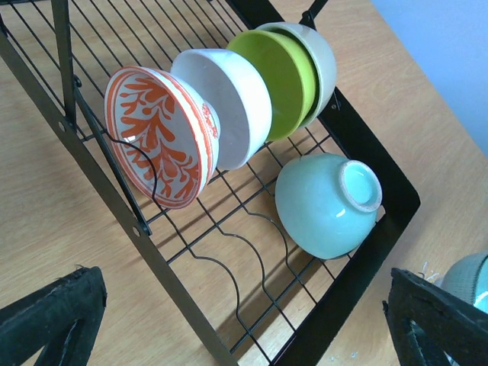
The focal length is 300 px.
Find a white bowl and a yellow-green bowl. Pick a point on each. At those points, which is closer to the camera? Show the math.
White bowl: at (233, 106), depth ≈ 23.7 cm
Yellow-green bowl: at (274, 80), depth ≈ 29.0 cm
Depths: 23.7 < 29.0
Closer to the camera: white bowl
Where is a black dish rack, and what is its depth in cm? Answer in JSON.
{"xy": [365, 259], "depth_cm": 32.5}
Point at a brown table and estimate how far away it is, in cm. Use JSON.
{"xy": [46, 222], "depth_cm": 24.1}
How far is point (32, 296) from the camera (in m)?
0.073
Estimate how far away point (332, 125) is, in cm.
38.5
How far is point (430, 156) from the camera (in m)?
0.523
